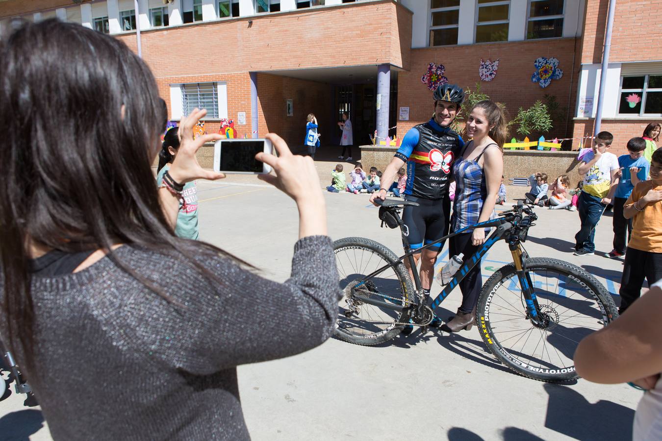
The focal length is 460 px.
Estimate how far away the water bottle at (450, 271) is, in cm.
347.5
